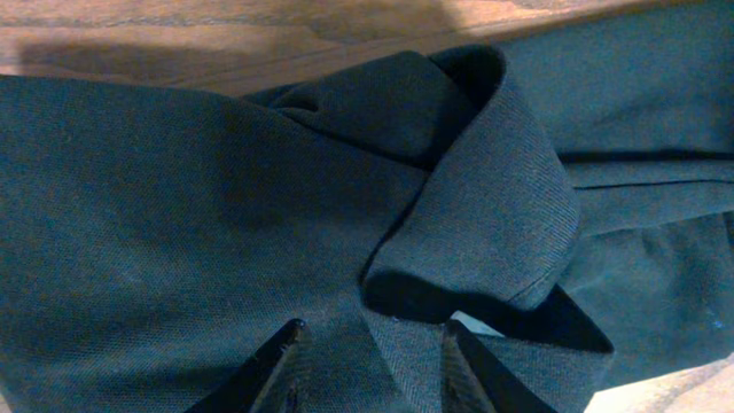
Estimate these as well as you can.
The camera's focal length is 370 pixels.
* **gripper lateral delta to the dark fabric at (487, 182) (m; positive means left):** -0.039
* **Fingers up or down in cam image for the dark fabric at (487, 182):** up
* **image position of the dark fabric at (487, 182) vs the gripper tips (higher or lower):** higher
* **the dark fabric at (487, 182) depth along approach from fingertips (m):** 0.042
